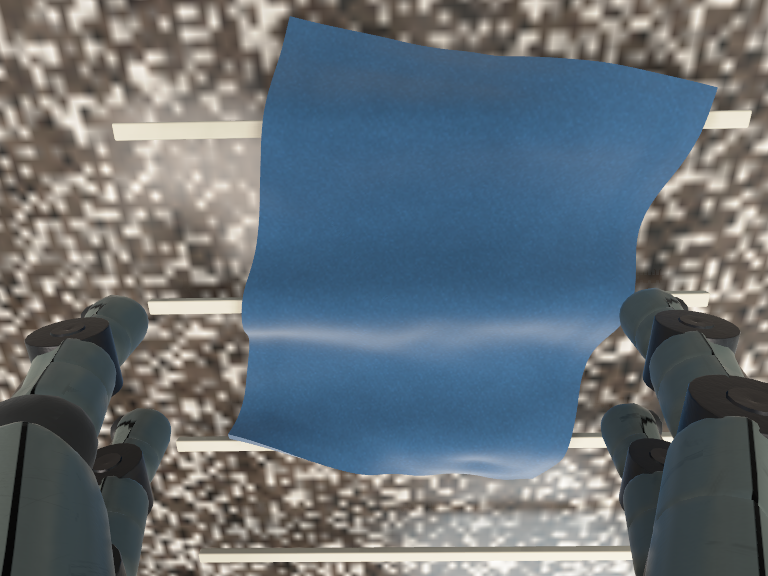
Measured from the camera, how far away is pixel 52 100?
0.23 meters

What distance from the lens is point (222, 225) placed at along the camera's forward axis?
25.3cm

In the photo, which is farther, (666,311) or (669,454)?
(666,311)

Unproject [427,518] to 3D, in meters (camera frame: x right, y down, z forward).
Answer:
(0.031, 0.162, 0.320)

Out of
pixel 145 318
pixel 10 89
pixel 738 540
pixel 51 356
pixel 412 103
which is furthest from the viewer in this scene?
pixel 10 89

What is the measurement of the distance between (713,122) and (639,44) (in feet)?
0.17

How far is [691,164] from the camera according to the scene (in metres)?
0.24

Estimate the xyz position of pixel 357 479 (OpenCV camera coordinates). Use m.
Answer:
(-0.018, 0.131, 0.309)

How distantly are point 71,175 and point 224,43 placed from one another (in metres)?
0.11

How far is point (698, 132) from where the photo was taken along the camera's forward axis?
208 millimetres

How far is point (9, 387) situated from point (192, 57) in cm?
23.7

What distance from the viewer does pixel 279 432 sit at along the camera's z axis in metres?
0.27

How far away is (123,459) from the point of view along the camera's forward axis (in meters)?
0.12

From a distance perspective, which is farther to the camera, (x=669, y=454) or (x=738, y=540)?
(x=669, y=454)

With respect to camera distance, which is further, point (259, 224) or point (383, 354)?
point (383, 354)

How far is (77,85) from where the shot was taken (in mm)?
230

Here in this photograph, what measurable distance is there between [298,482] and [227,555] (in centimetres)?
6.5

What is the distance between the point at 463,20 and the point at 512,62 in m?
0.03

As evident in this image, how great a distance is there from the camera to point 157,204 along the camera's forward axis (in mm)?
250

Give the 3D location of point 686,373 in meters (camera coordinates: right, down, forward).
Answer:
(0.056, 0.016, 0.084)

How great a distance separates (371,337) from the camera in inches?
10.06

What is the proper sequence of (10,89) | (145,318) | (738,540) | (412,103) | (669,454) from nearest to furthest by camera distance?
1. (738,540)
2. (669,454)
3. (145,318)
4. (412,103)
5. (10,89)

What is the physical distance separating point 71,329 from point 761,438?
12.9 cm
